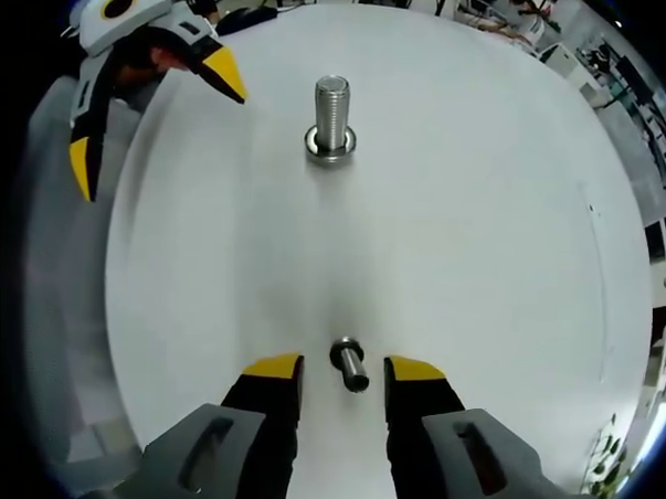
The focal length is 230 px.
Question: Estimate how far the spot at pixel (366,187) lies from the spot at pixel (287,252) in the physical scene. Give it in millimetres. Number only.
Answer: 72

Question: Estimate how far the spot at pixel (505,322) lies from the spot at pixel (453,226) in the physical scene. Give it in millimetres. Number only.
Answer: 89

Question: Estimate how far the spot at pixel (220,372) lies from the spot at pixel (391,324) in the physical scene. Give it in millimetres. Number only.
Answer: 122

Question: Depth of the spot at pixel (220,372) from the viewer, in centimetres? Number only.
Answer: 13.2

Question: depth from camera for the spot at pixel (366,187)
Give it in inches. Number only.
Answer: 6.5

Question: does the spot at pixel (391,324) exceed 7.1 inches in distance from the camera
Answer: no

